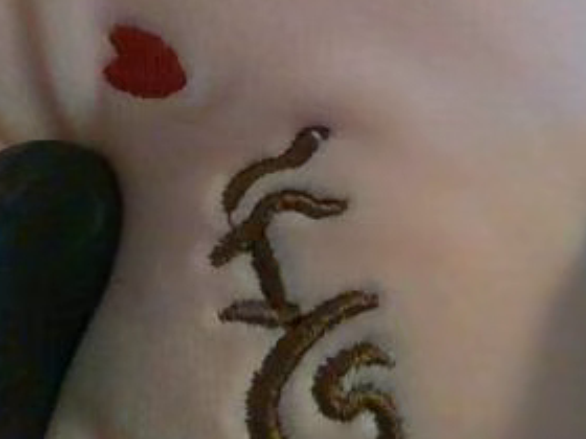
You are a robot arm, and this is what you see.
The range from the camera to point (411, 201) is 8.8cm.
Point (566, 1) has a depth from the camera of 9.6cm.
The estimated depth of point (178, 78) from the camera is 9.1cm.
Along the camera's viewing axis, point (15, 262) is 7.5cm out.
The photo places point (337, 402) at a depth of 8.2cm.
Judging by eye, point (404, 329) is 8.5cm from the camera.
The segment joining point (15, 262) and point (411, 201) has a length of 3.9cm.
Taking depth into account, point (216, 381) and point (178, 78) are 3.2cm apart.
